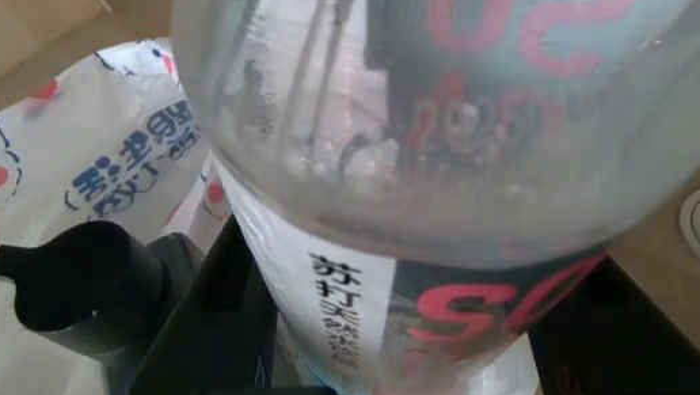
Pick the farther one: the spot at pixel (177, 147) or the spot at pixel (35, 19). spot at pixel (35, 19)
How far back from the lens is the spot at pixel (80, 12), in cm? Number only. 46.6
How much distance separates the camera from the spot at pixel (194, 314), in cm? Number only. 8.0
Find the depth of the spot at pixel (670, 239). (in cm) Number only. 21.9
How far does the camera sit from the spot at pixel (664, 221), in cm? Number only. 22.7
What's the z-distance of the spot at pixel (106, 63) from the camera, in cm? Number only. 27.2
